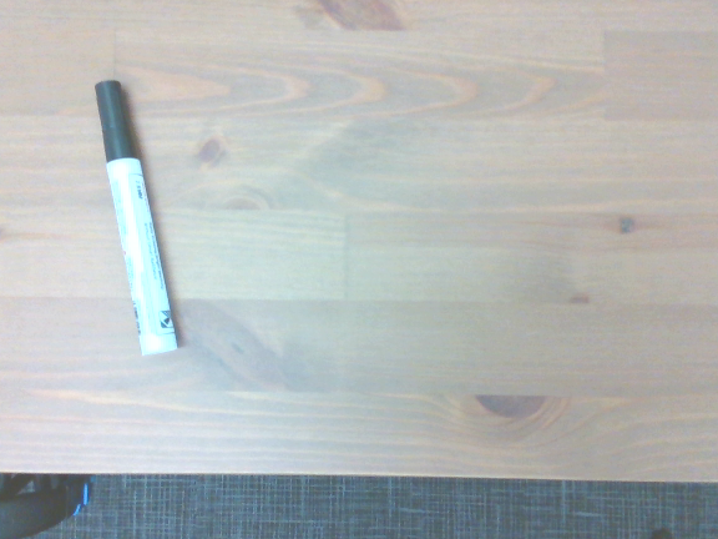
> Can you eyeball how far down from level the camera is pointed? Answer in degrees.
86 deg.
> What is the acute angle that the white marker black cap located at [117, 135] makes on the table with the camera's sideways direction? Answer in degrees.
79 deg.
